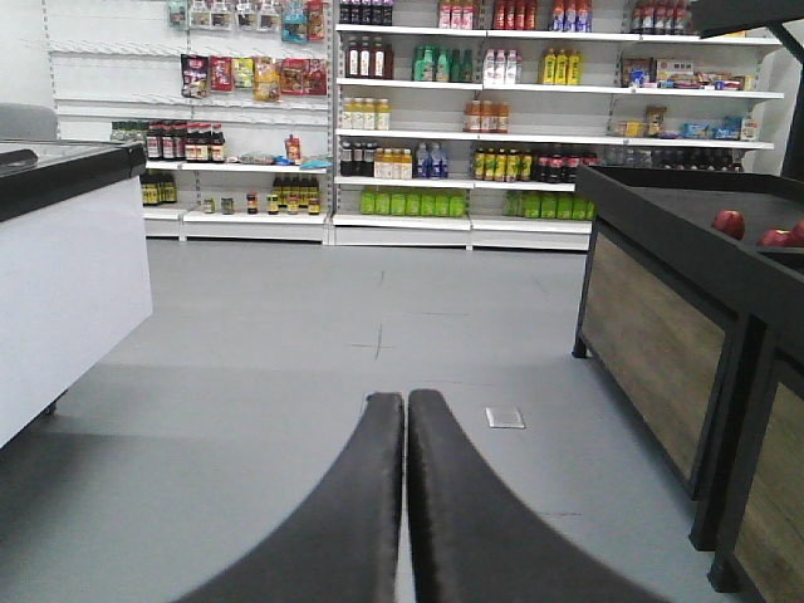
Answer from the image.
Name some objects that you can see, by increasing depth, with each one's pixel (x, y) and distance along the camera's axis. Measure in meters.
- red apple: [773, 236], 1.320 m
- red apple: [795, 238], 1.364 m
- white checkout counter: [74, 274], 1.454 m
- red apple: [731, 222], 1.470 m
- black produce stand: [700, 325], 1.480 m
- yellow bottle: [575, 62], 3.826 m
- yellow bottle: [549, 62], 3.834 m
- yellow bottle: [560, 78], 3.861 m
- snack bag: [195, 68], 4.007 m
- snack bag: [243, 68], 4.026 m
- snack bag: [317, 68], 4.038 m
- snack bag: [294, 72], 4.046 m
- snack bag: [221, 78], 4.049 m
- snack bag: [266, 86], 4.055 m

